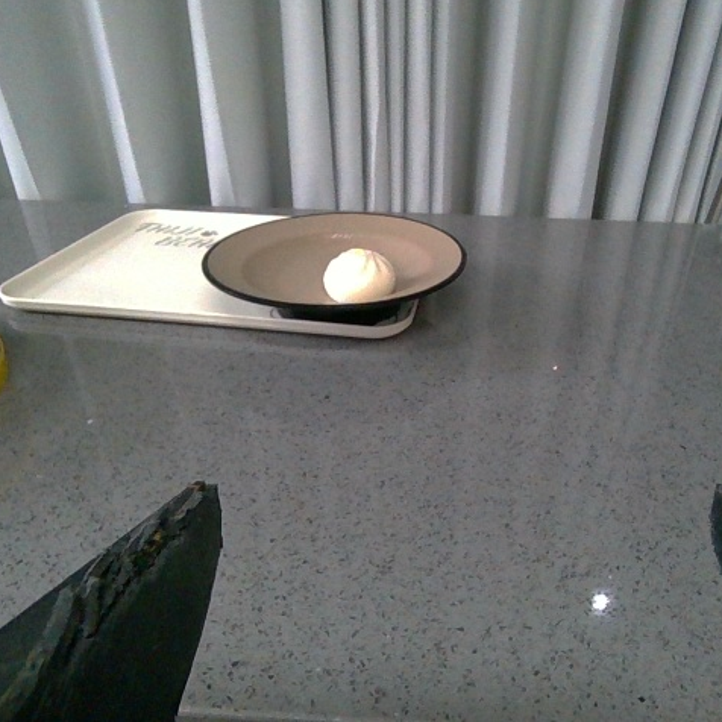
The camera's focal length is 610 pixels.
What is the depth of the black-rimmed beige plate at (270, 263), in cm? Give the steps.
True span ~ 21.4 cm
Edges: (202, 262), (460, 271)
Apparent span = sqrt((460 - 202)**2 + (271 - 262)**2) = 258 px
Distance from the camera = focal length * true span / apparent span = 610 * 21.4 / 258 = 50.6 cm
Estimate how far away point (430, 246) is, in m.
0.56
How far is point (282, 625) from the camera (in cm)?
26.3
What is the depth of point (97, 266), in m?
0.61
